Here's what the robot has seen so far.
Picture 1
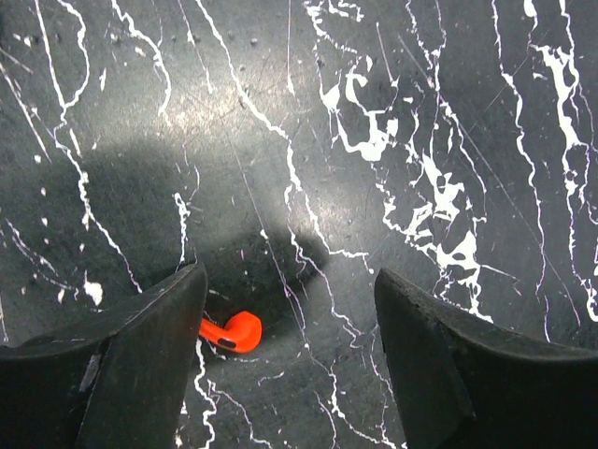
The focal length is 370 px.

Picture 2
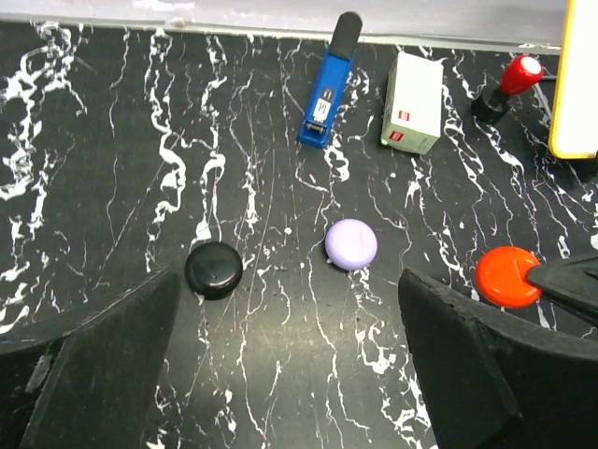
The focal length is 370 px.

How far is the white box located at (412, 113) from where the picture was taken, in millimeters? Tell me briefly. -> I'd estimate 387 mm.
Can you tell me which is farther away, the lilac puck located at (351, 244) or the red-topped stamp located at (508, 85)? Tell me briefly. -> I'd go with the red-topped stamp.
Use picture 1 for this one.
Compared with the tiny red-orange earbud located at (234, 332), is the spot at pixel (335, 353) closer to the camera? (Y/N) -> N
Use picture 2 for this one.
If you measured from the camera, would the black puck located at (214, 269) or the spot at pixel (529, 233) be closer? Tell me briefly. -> Closer: the black puck located at (214, 269)
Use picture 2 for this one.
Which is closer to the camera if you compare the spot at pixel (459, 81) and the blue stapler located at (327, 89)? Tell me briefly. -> Pretty sure it's the blue stapler located at (327, 89).
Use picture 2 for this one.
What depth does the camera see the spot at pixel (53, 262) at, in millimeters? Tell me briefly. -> It's roughly 310 mm from the lens.
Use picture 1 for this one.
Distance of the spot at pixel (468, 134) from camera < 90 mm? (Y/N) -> N
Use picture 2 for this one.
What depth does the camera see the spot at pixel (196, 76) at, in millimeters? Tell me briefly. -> I'd say 406 mm.
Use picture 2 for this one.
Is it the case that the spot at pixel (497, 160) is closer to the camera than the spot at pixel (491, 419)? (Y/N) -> N
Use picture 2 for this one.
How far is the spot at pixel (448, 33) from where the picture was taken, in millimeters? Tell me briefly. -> It's roughly 520 mm from the lens.
